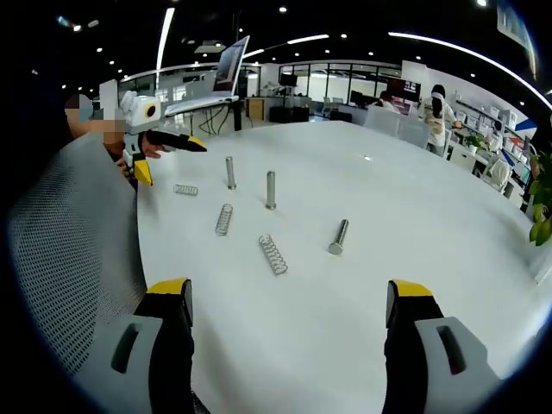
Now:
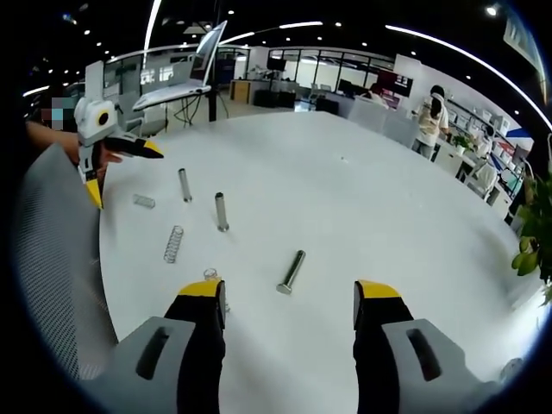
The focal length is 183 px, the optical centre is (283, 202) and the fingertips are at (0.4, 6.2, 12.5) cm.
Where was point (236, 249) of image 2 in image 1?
[285, 222]
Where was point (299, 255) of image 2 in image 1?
[344, 223]
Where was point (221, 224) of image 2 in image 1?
[269, 203]
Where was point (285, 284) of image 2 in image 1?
[336, 242]
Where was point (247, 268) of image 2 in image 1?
[298, 234]
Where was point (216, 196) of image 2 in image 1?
[268, 173]
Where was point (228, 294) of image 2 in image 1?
[284, 255]
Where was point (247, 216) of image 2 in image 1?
[290, 197]
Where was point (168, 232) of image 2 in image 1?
[217, 211]
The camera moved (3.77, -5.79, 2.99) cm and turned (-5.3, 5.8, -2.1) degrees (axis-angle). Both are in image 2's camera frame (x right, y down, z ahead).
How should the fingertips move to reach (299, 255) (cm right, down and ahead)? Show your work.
Same point in image 1: (344, 223)
Lens distortion: small
With the camera's turn undone = (344, 223) rotated by (5.3, -5.8, 2.1) degrees = (323, 207)
Parallax in y = 207 - 255 = -48 px
Pixels from centre = 207 - 202 = 5 px
Depth = (focal length * move down - pixels from centre * move ahead) / parallax = (183 * (-5.79) - 5 * 2.99) / (-48) = (-1059.57 - 14.95) / (-48) = -1074.52 / (-48) = 22.4 cm
Right of the camera ≈ 2.1 cm
Down from the camera ≈ 6.7 cm
From the fingertips = (right, down, depth) - fingertips = (2.1, 6.7, 22.4) - (0.4, 6.2, 12.5) = (1.7, 0.5, 9.9) cm
Between the fingers? no
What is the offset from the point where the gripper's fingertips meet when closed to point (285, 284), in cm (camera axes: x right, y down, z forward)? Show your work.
Same point in image 1: (336, 242)
Lens distortion: small
With the camera's turn undone = (336, 242) rotated by (5.3, -5.8, 2.1) degrees = (315, 225)
Parallax in y = 225 - 284 = -59 px
Pixels from centre = 225 - 202 = 23 px
Depth = (focal length * move down - pixels from centre * move ahead) / parallax = (183 * (-5.79) - 23 * 2.99) / (-59) = (-1059.57 - 68.77) / (-59) = -1128.34 / (-59) = 19.1 cm
Right of the camera ≈ 0.2 cm
Down from the camera ≈ 9.2 cm
From the fingertips = (right, down, depth) - fingertips = (0.2, 9.2, 19.1) - (0.4, 6.2, 12.5) = (-0.2, 3.0, 6.6) cm
Between the fingers? no
